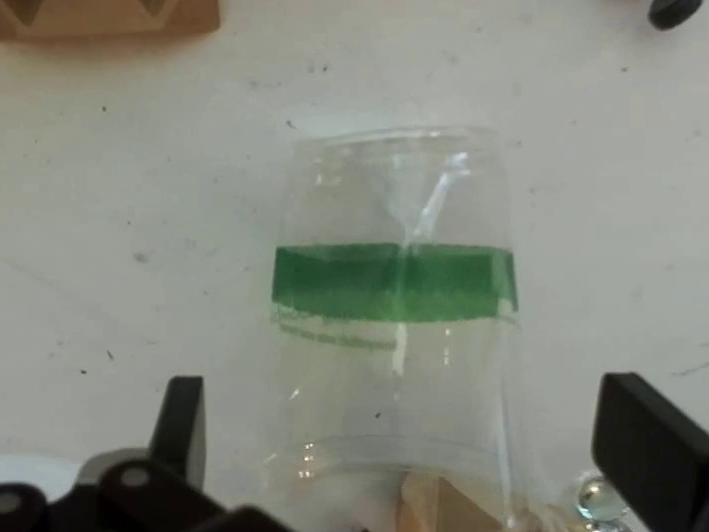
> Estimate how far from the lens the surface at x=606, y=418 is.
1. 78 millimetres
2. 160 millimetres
2
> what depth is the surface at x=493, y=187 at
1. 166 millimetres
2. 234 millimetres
2
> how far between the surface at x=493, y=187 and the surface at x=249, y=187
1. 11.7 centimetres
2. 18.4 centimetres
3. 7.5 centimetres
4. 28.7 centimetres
3
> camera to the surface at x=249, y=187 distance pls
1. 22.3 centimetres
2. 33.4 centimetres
1
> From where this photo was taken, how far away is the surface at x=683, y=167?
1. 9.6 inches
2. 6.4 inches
1
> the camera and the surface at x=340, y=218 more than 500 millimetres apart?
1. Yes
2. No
2
